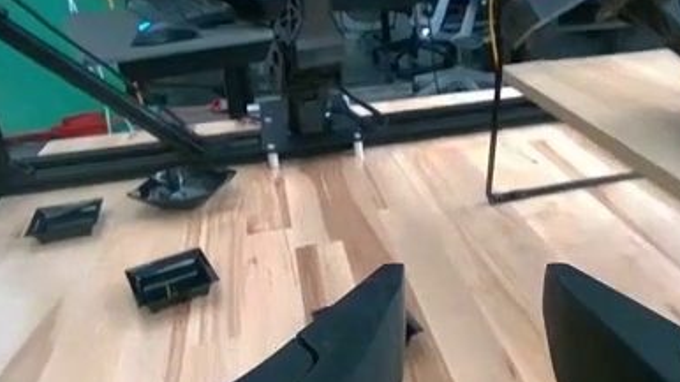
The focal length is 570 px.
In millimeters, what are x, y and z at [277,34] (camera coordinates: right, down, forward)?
(-71, -187, 698)

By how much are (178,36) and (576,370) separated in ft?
3.832

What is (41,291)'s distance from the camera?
1.727 ft

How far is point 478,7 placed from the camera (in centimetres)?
303.0

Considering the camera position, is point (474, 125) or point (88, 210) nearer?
point (88, 210)

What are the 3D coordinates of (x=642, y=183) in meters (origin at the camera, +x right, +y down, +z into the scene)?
(0.330, -0.008, 0.583)

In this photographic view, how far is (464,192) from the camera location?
0.606 metres

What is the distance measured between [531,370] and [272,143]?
18.05 inches

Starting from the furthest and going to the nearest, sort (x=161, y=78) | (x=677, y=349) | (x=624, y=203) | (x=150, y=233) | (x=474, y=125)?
(x=161, y=78)
(x=474, y=125)
(x=150, y=233)
(x=624, y=203)
(x=677, y=349)

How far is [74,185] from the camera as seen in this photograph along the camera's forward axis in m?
0.723

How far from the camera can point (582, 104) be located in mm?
395

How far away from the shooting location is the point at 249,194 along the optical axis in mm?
660

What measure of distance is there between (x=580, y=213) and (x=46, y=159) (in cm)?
63.3

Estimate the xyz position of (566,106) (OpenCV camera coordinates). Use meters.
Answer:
(0.164, -0.062, 0.395)

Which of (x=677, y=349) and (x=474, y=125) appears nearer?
(x=677, y=349)

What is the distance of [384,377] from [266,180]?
61.2 cm

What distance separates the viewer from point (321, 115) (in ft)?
2.432

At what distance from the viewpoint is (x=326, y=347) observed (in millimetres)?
72

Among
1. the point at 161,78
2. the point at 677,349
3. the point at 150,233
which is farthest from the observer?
the point at 161,78

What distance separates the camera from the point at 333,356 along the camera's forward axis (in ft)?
0.229

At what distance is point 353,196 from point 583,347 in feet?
1.802

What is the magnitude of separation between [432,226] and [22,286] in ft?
1.196

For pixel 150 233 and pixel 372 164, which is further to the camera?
pixel 372 164
